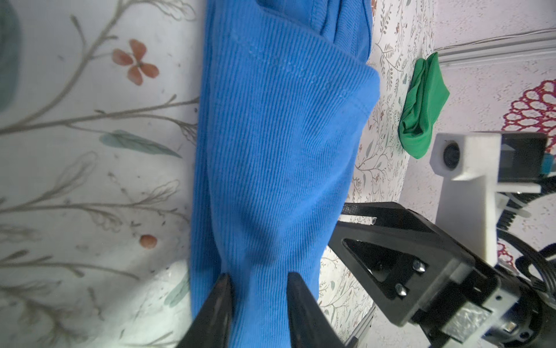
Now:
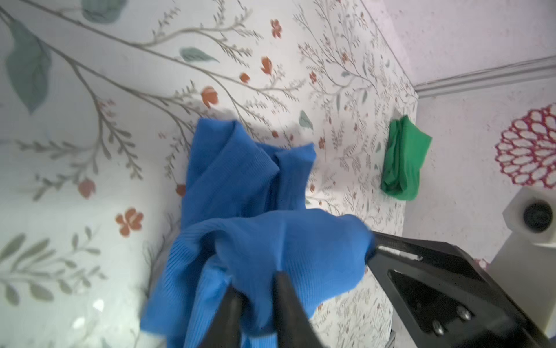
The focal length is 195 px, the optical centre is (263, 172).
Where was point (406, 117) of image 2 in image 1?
[434, 56]
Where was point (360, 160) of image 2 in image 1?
[392, 76]
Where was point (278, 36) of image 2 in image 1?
out of view
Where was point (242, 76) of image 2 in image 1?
out of view
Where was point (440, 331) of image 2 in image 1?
moved
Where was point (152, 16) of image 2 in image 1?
out of view
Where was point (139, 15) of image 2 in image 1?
out of view
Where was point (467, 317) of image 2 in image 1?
moved
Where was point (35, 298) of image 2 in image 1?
out of view
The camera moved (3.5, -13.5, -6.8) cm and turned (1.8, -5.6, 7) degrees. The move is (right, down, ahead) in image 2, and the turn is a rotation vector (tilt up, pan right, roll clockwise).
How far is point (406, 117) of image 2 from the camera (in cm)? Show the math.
Same point in image 1: (434, 56)
Lens distortion: small, but non-square pixels can throw off triangulation
Estimated depth ≈ 42.8 cm
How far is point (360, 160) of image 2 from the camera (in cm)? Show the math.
Same point in image 1: (392, 76)
Lens distortion: small, but non-square pixels can throw off triangulation
Estimated depth ≈ 35.3 cm
